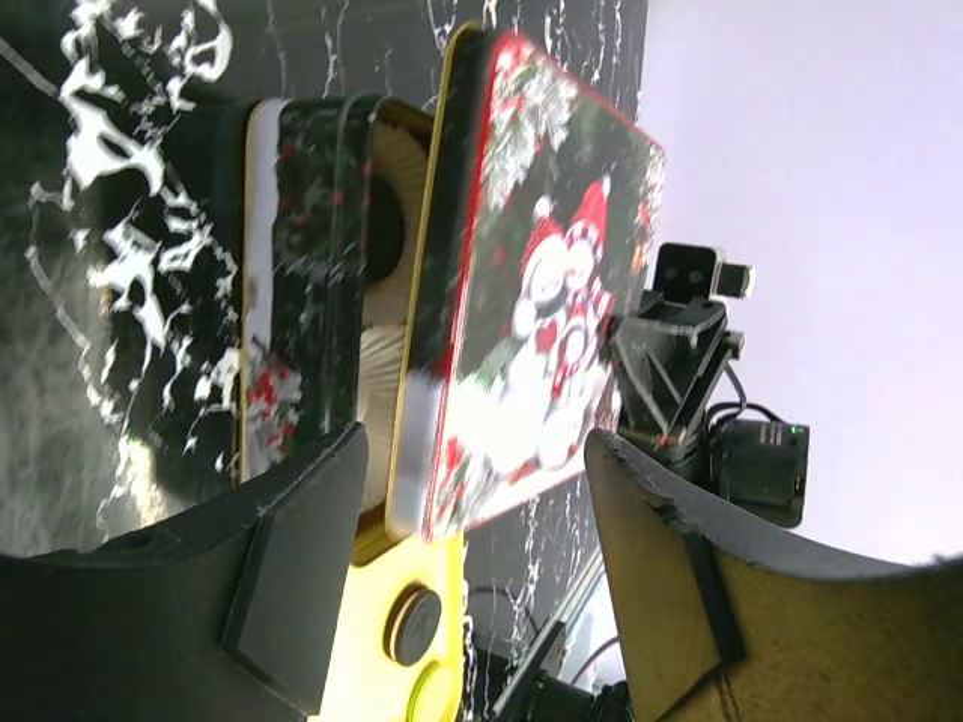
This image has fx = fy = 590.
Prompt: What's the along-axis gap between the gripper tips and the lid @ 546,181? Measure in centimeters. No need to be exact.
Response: ~10 centimeters

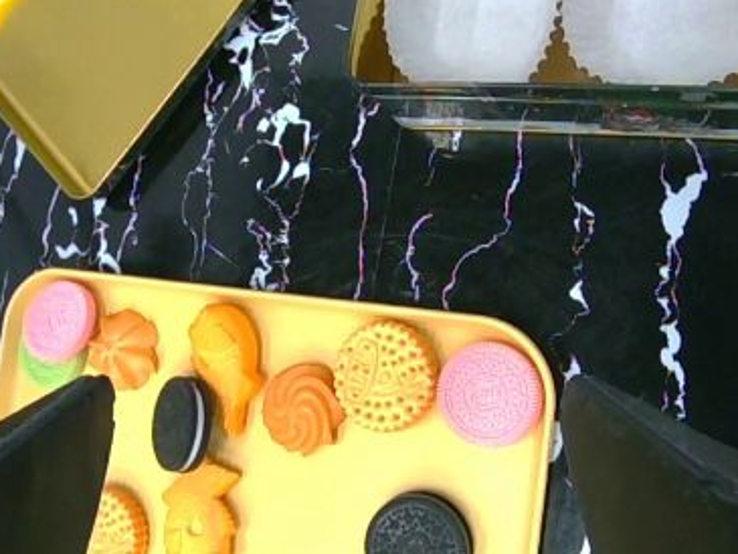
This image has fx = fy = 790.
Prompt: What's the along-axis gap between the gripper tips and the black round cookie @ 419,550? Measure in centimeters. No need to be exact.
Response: ~5 centimeters

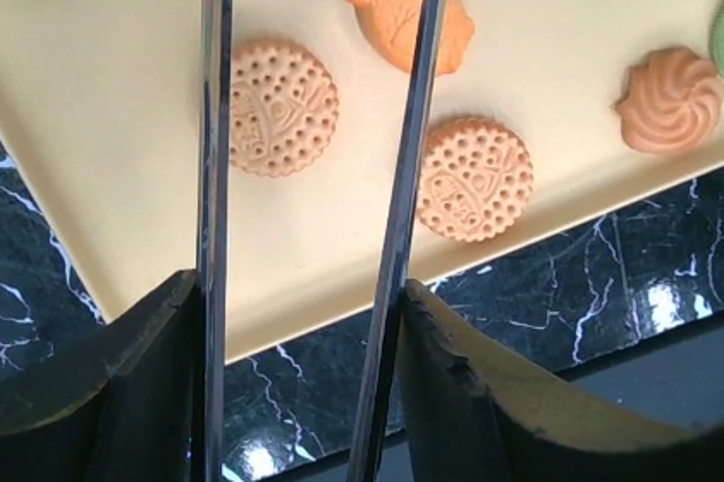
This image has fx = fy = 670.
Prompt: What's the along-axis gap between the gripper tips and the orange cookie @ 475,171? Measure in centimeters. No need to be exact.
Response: ~9 centimeters

